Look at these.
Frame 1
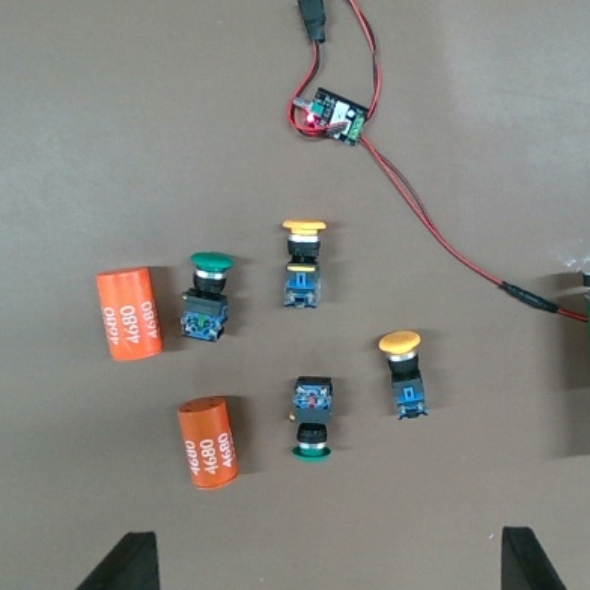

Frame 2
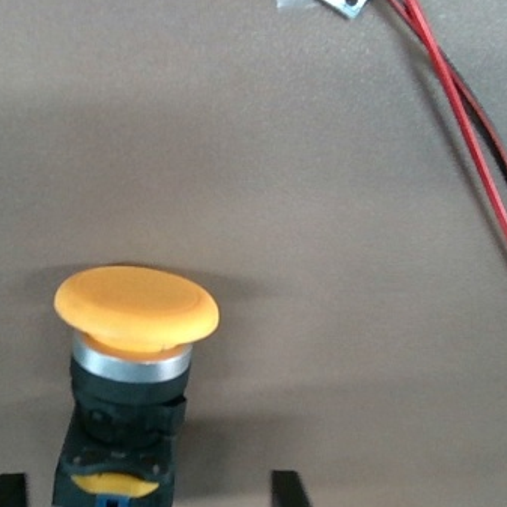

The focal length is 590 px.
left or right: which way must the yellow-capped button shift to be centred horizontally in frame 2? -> Right.
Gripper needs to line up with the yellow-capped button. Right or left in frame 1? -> Right.
